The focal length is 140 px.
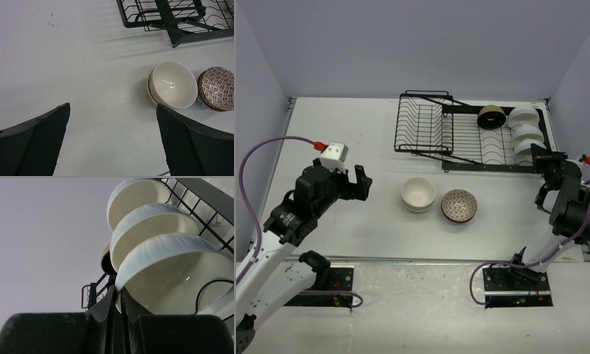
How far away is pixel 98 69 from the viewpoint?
39.2 cm

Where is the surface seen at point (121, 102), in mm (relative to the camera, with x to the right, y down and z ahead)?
(7, 34, 380)

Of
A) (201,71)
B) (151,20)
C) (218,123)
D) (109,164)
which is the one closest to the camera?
(151,20)

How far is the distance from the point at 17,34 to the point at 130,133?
397mm

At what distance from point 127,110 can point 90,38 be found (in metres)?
0.228

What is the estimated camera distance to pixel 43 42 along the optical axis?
38.3cm

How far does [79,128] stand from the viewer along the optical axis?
0.345 meters

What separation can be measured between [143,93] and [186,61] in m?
0.184

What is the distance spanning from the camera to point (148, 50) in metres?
0.436

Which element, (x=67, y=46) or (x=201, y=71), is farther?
(x=201, y=71)

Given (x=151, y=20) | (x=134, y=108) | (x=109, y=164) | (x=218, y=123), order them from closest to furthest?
(x=151, y=20), (x=109, y=164), (x=134, y=108), (x=218, y=123)

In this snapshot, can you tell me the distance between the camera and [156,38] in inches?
17.83

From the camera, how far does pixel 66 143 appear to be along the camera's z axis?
0.331 m

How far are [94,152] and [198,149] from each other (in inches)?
12.04

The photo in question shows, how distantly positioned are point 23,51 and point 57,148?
0.353 metres

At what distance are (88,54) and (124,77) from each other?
120 mm

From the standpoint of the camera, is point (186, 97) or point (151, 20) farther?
point (186, 97)

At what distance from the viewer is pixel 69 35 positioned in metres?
0.402

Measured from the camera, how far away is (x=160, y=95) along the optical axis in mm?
383

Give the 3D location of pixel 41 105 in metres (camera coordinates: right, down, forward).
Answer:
(-0.188, 0.038, 0.342)

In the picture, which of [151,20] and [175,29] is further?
[175,29]

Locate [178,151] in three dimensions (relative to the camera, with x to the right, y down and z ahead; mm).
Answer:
(40, 42, 95)

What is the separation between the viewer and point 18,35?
14.80 inches
